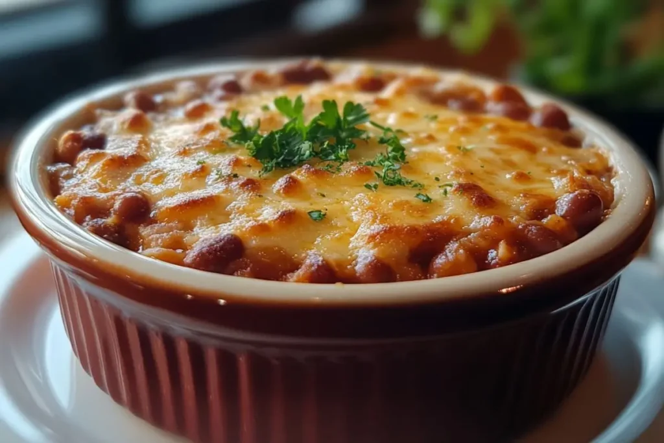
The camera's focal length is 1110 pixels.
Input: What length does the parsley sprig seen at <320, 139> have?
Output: Based on the photo, the length of the parsley sprig seen at <320, 139> is estimated at 0.040 metres.
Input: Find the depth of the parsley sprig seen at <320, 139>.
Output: The depth of the parsley sprig seen at <320, 139> is 0.241 metres.
